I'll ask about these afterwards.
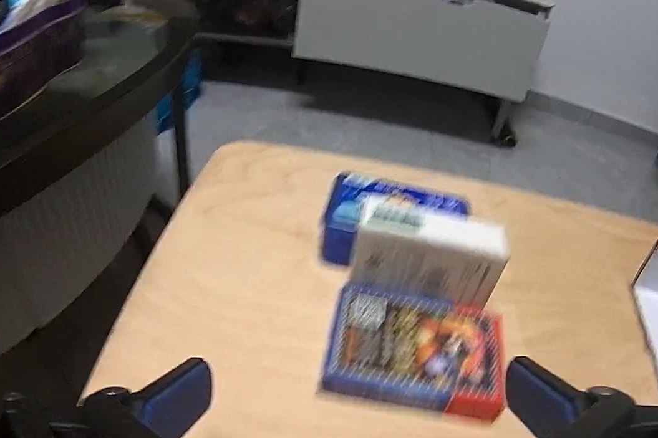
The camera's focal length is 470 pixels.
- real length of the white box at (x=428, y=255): 0.077 meters.
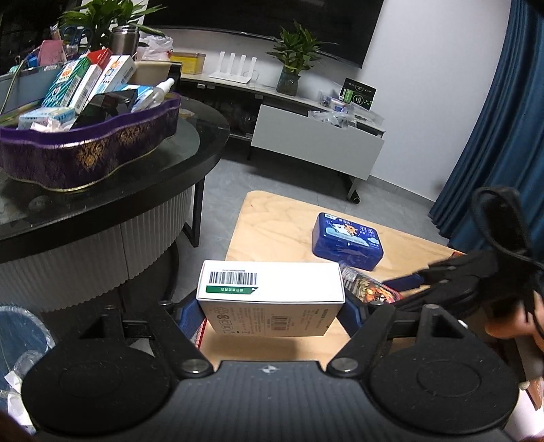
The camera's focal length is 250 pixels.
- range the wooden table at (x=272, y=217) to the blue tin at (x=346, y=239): 0.109 meters.
